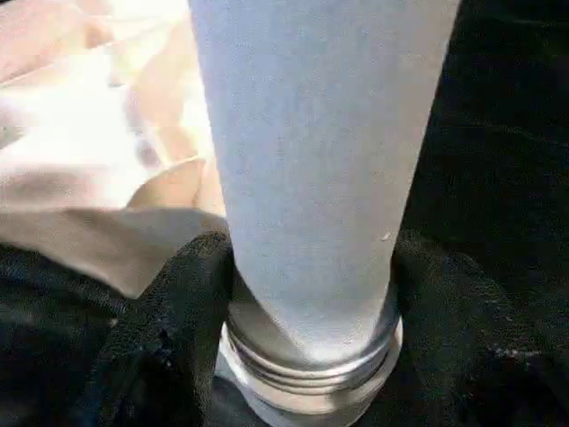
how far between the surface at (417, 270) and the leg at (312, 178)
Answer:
1.6 inches
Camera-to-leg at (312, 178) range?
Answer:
2.4 inches
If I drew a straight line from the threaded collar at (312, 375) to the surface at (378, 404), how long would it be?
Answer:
2.6 inches
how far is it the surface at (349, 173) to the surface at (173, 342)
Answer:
1.7 inches
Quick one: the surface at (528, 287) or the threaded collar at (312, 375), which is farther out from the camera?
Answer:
the surface at (528, 287)
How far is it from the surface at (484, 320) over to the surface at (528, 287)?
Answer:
5.9 inches
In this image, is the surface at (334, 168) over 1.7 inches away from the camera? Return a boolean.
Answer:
true
